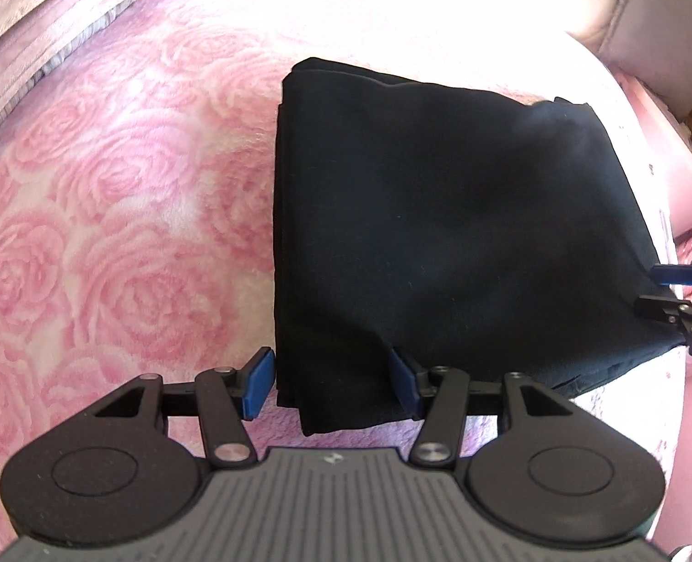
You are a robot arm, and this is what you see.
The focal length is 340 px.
1. Camera-to-pink rose-patterned blanket at <110, 235> range? Reply in plain English.
The distance from the camera to the pink rose-patterned blanket at <110, 235> is 7.4in.
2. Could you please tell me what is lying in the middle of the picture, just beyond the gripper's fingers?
It is a folded piece of dark fabric, possibly a garment.
3. Is the surface at <93, 142> or the surface at <598, 138> the nearer one? Reply in plain English.
Looking at the surface at <93, 142> and the surface at <598, 138>, what sits nearer the lens is the surface at <93, 142>.
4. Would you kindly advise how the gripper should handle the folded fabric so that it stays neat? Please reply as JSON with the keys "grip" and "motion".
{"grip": "pinch all the layers together gently near an edge", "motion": "lift slowly and keep it supported so it does not unfold"}
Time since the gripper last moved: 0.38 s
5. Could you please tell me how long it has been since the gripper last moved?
0.38 s
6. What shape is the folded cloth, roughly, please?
Roughly rectangular
